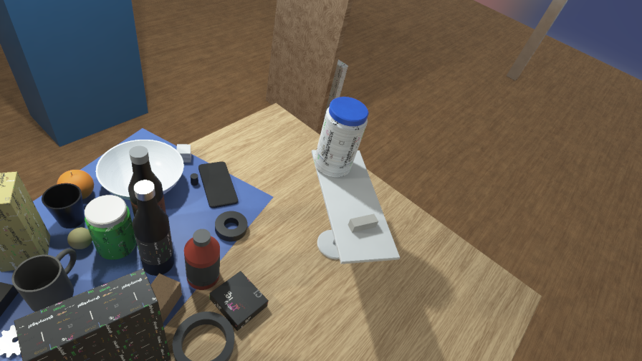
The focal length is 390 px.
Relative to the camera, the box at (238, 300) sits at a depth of 74.6 centimeters.
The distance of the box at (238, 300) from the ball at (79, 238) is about 33.0 centimeters.
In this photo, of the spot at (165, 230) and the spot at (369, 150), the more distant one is the spot at (369, 150).
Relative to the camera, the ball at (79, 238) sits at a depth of 75.4 centimeters.
